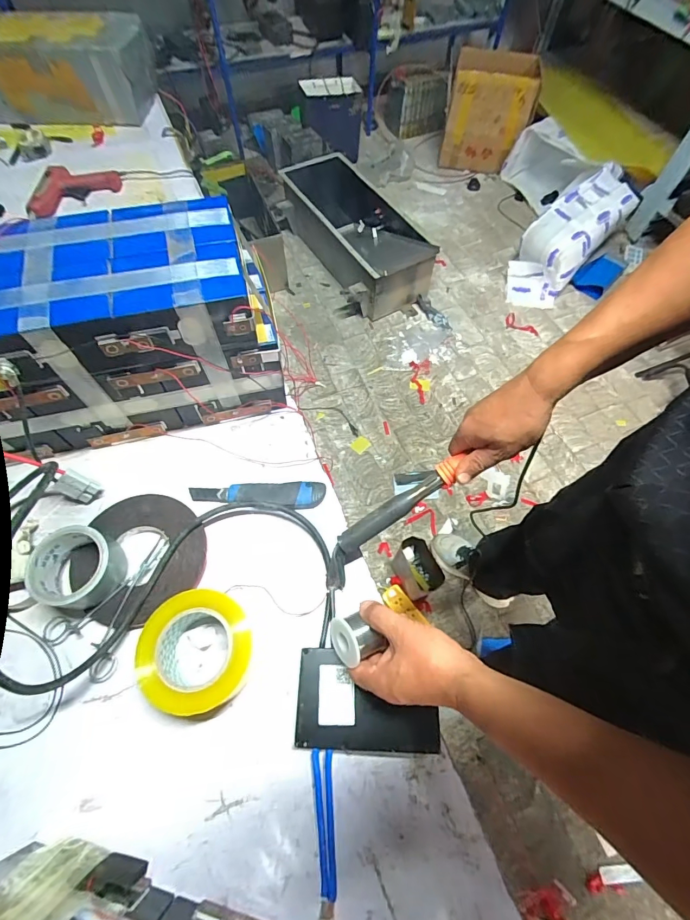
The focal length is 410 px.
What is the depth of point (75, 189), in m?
0.90
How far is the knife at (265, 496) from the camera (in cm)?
59.6
